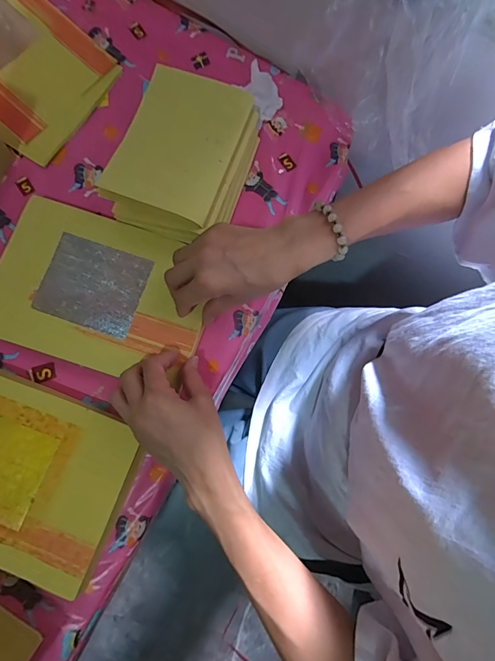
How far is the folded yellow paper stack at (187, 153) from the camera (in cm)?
39.8
